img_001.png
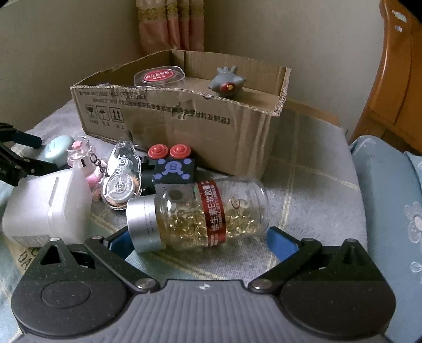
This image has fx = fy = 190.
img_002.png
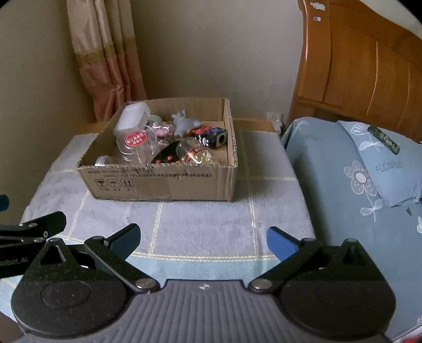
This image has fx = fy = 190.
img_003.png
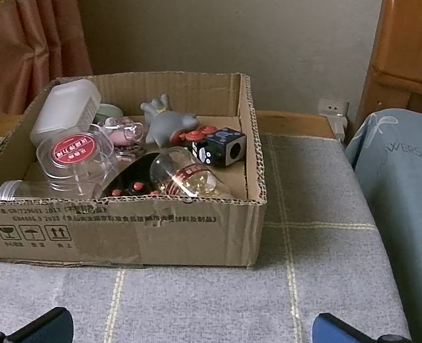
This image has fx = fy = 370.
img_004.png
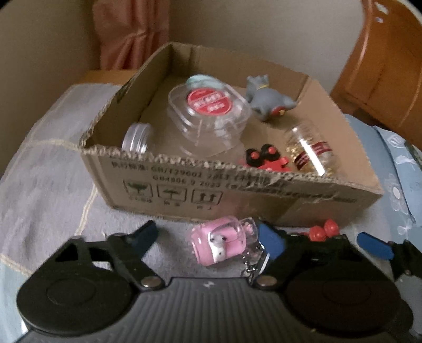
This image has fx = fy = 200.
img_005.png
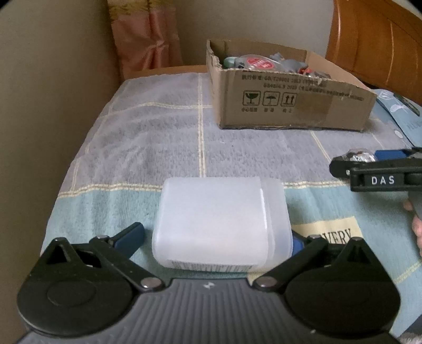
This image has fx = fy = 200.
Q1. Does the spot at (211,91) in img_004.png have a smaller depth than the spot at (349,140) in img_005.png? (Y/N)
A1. Y

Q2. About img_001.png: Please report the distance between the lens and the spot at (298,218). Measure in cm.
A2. 16.3 cm

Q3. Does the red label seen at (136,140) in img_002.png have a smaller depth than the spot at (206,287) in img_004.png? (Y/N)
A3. N

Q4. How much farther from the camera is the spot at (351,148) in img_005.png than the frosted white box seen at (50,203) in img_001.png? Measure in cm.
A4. 10.9 cm

